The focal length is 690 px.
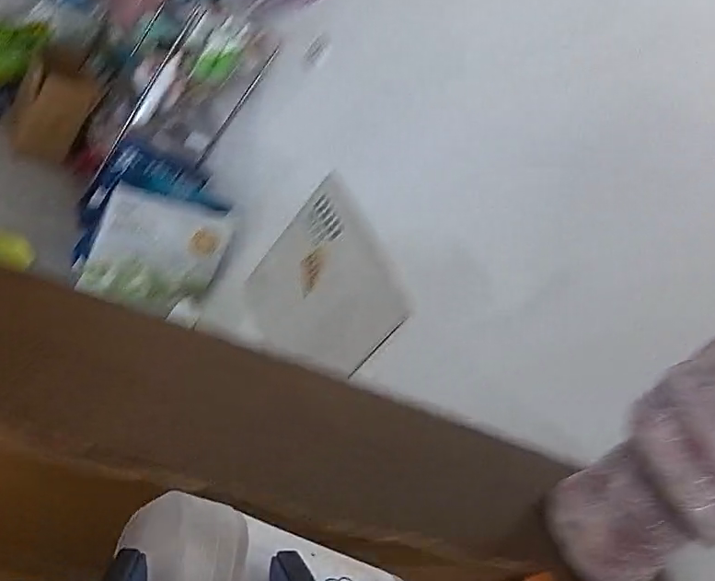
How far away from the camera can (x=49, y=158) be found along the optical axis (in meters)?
1.877

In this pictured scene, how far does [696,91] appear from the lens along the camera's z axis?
0.846 m

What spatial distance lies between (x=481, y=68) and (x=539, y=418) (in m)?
0.640

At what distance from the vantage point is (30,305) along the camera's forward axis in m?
0.307

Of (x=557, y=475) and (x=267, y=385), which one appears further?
(x=557, y=475)

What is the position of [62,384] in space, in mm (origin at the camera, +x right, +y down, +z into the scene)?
(-130, 40, 283)

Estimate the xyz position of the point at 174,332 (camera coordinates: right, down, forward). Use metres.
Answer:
(-0.099, 0.022, 0.365)

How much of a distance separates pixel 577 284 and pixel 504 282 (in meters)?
0.125

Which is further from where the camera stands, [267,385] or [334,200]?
[334,200]

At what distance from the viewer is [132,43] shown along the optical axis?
192.6cm

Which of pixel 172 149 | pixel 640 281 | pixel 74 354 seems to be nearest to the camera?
pixel 74 354

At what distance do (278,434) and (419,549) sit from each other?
13.0cm

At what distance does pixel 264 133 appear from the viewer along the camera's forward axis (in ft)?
5.521

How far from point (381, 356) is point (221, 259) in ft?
2.013

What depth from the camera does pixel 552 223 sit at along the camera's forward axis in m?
0.969

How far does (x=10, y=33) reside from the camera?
6.335 feet

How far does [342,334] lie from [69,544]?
1.009 metres

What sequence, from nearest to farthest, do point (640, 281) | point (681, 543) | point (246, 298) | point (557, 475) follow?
point (681, 543), point (557, 475), point (640, 281), point (246, 298)

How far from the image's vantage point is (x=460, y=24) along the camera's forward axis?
4.178 ft

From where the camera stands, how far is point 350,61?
1.518 m

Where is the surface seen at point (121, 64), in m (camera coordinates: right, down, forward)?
(-0.677, -0.705, 1.929)

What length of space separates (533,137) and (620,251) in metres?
0.267

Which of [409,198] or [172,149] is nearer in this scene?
[409,198]
